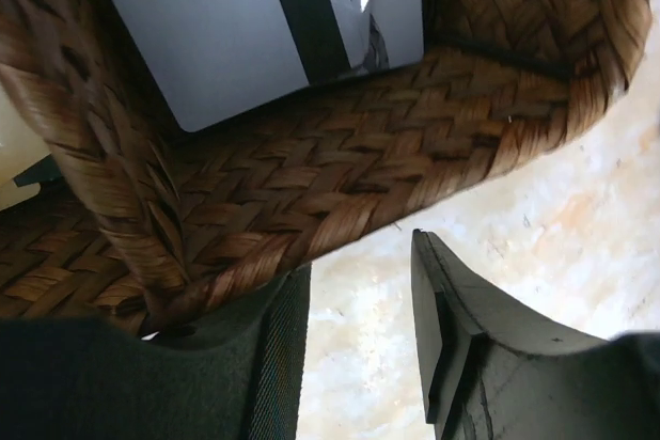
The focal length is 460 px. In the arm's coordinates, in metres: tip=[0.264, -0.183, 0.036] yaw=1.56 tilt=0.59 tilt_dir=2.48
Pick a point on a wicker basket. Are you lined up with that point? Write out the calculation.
Wicker basket: pixel (198, 216)
Going straight down, the gripper lands at: (343, 212)
Offset right in the picture ≈ -0.049 m
Offset up in the picture ≈ 0.030 m
Picture right, in the arm's axes = (cos(yaw), sin(yaw)) = (cos(1.56), sin(1.56)) = (0.011, 1.000)
Picture up, in the arm's axes = (-sin(yaw), cos(yaw)) = (-1.000, 0.011)
Move = offset right × picture right + offset up × picture up = -0.049 × (0.011, 1.000) + 0.030 × (-1.000, 0.011) = (-0.031, -0.049) m
Target = tip + move = (0.264, -0.183) + (-0.031, -0.049) = (0.233, -0.232) m
Distance to move = √((-0.031)² + (-0.049)²) = 0.058 m
Lined up (within 0.02 m)? 0.058 ≥ 0.02, so no
